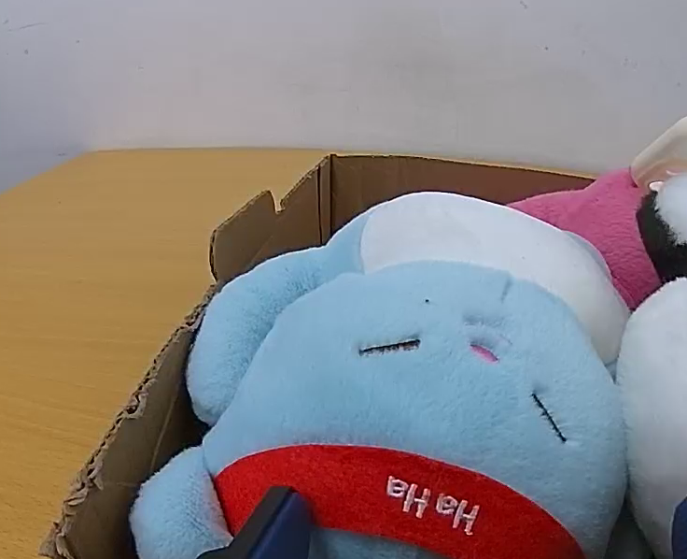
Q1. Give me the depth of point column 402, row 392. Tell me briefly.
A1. About 125 mm from the camera.

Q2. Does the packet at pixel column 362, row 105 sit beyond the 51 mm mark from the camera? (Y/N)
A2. There isn't a packet in this view.

